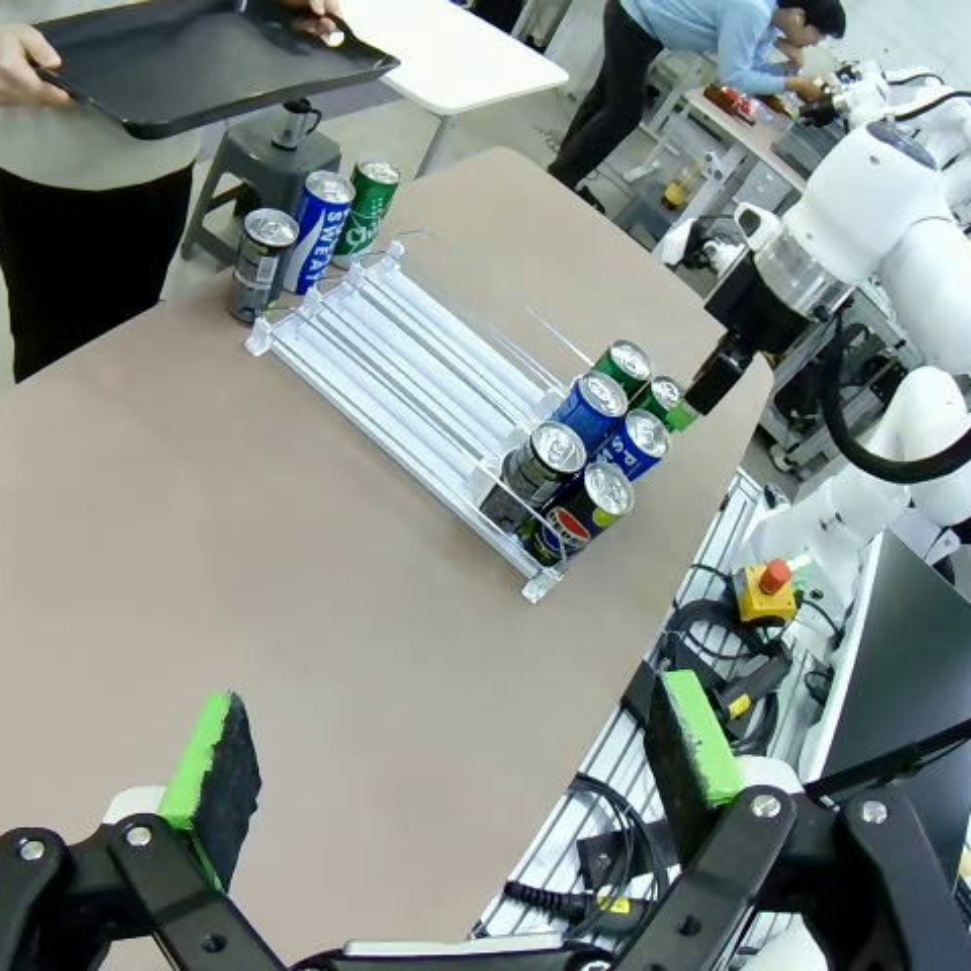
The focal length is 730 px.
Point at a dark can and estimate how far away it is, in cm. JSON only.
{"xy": [541, 466], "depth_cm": 60.6}
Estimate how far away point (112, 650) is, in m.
0.52
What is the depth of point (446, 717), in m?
0.59
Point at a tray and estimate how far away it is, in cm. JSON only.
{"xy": [166, 69], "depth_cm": 62.4}
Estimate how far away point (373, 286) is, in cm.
81.0
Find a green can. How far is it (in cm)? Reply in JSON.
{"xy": [375, 177], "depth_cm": 72.6}
